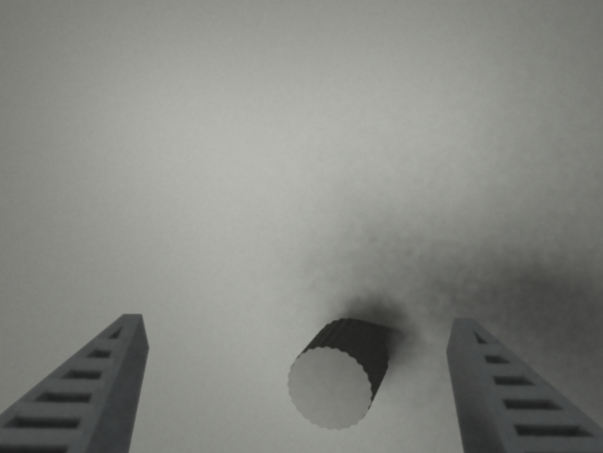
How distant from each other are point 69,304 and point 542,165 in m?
0.204

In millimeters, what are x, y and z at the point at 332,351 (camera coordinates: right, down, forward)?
(10, 41, 197)

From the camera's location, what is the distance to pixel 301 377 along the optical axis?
203mm

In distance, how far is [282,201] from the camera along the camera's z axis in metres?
0.227

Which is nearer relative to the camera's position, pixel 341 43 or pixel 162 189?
pixel 341 43

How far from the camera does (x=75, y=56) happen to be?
245 millimetres

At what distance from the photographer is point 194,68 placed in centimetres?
22.9

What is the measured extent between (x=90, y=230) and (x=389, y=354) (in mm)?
136

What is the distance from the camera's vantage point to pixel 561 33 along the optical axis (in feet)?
0.617

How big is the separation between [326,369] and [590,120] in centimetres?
11.6

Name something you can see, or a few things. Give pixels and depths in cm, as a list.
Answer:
- cap (339, 374): 19.8 cm

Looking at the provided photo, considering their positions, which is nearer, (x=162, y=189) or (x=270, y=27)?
(x=270, y=27)

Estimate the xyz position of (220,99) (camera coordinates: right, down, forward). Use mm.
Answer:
(-31, -48, 228)

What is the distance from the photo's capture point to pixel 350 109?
21.3 centimetres

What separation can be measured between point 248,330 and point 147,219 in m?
0.062

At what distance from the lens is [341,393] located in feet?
0.653

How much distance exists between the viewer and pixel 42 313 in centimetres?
27.4
